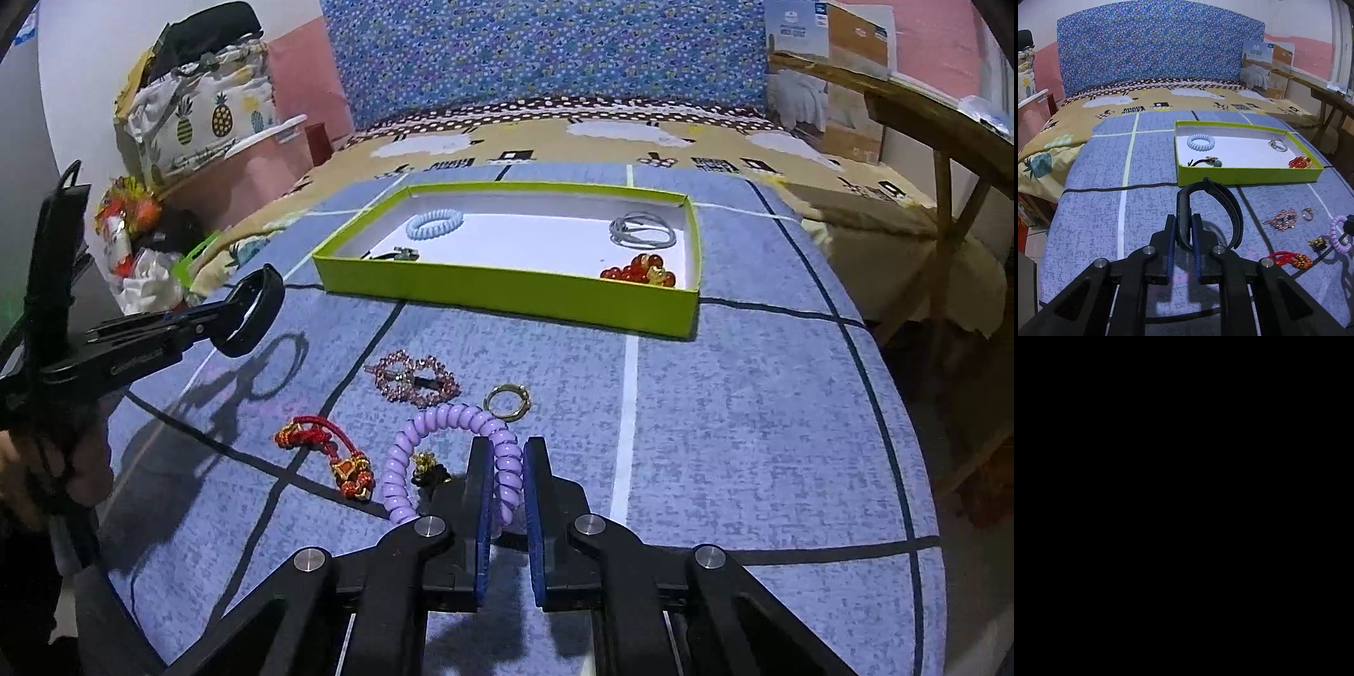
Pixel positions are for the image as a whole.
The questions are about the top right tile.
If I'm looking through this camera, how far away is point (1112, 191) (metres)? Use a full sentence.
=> The distance from the camera to point (1112, 191) is 0.196 m.
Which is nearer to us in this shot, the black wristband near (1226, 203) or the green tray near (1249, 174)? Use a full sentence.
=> From the camera's viewpoint, the closer of the black wristband near (1226, 203) and the green tray near (1249, 174) is the black wristband.
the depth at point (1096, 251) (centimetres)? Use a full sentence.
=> In this image, the depth of point (1096, 251) is roughly 12.8 cm.
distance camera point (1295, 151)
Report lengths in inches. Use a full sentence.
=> Relative to the camera, point (1295, 151) sits at a depth of 12.1 in.
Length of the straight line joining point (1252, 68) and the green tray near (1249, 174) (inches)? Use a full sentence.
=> The Euclidean distance from point (1252, 68) to the green tray near (1249, 174) measures 56.0 in.
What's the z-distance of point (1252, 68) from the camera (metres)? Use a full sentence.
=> Point (1252, 68) appears at a camera distance of 1.156 m.
